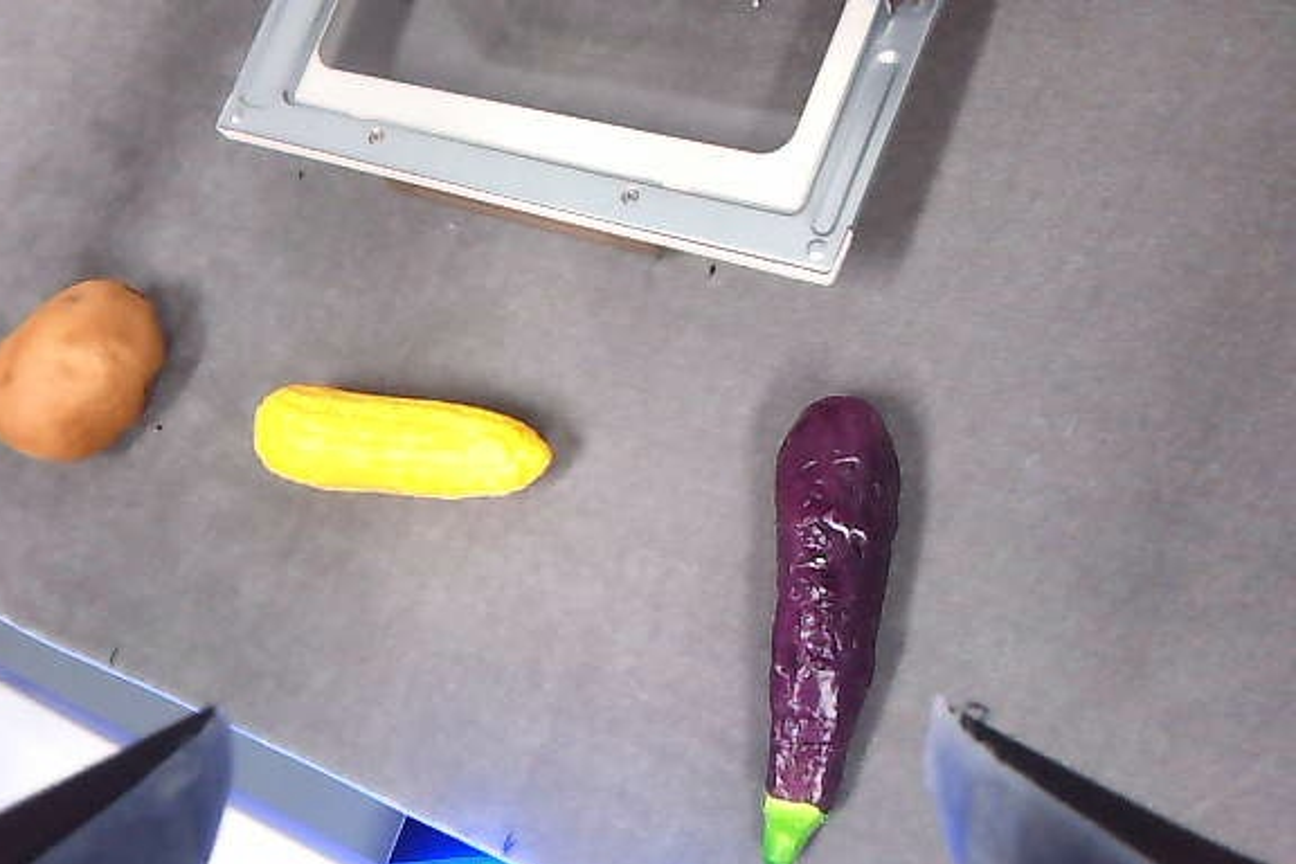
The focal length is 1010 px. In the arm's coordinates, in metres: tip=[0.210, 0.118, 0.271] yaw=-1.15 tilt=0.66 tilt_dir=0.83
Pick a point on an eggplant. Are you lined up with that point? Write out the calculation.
Eggplant: pixel (838, 473)
Spot straight below the gripper: (789, 760)
Offset right in the picture ≈ 0.022 m
Offset up in the picture ≈ 0.096 m
Picture right, in the arm's axes = (cos(yaw), sin(yaw)) = (cos(-1.15), sin(-1.15)) = (0.408, -0.913)
Picture up, in the arm's axes = (-sin(yaw), cos(yaw)) = (0.913, 0.408)
Move = offset right * picture right + offset up * picture up = 0.022 * (0.408, -0.913) + 0.096 * (0.913, 0.408) = (0.097, 0.019) m
New position = tip + move = (0.210, 0.118) + (0.097, 0.019) = (0.307, 0.137) m
Distance to move = sqrt(0.097^2 + 0.019^2) = 0.099 m
Lined up (within 0.02 m)? 0.099 >= 0.02, so no
